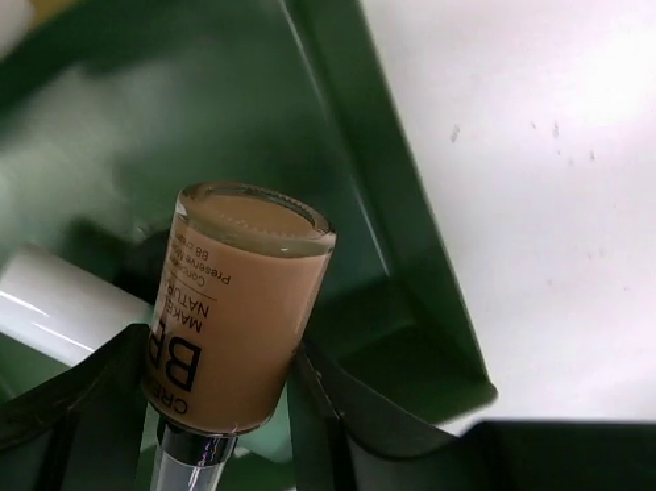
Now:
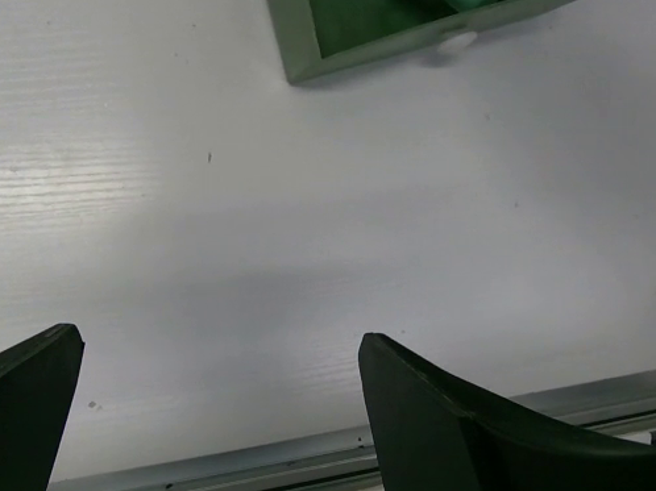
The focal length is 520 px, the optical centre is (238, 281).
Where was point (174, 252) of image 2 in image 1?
out of view
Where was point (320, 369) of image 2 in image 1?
out of view
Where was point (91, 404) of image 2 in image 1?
out of view
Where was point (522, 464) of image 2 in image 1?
on the gripper
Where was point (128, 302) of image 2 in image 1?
out of view
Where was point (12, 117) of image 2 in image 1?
out of view
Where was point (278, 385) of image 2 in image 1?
out of view
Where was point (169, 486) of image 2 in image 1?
out of view
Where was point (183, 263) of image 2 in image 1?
out of view
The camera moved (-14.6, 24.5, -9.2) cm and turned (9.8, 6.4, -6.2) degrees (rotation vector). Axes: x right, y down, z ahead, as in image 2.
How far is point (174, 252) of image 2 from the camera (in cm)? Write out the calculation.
Same point in image 1: out of view, so can't triangulate
Depth by eye: about 30.6 cm
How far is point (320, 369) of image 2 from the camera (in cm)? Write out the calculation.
Same point in image 1: out of view, so can't triangulate
Depth by eye: about 33.4 cm
